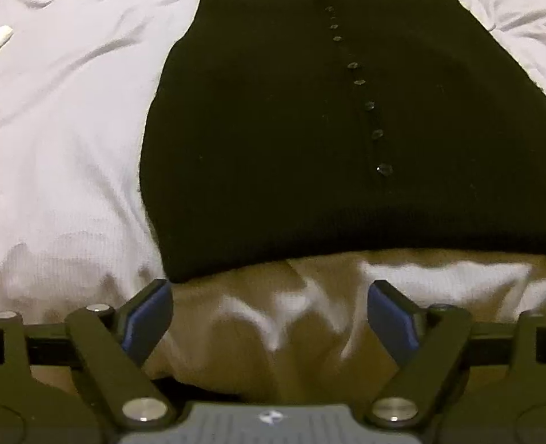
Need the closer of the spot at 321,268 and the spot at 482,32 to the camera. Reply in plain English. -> The spot at 321,268 sits closer.
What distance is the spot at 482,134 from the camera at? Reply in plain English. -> I'd say 0.343 m.
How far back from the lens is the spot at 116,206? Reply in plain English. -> Somewhere near 0.341 m.
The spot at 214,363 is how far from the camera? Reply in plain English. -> The depth is 0.331 m.
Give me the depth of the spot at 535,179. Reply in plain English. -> I'd say 0.308 m.
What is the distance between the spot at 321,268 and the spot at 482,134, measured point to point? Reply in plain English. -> Roughly 0.189 m.
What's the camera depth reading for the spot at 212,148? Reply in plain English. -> Somewhere near 0.364 m.
